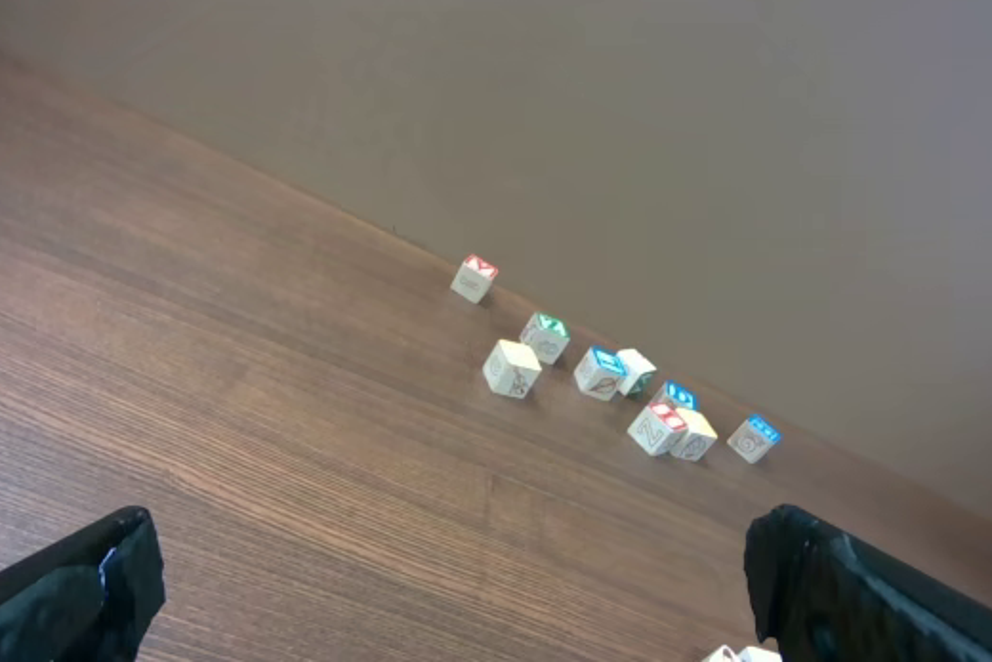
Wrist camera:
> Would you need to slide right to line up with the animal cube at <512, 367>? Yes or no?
Yes.
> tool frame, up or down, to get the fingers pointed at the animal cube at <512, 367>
Down.
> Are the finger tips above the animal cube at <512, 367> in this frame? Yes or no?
No.
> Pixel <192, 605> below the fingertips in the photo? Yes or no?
Yes.
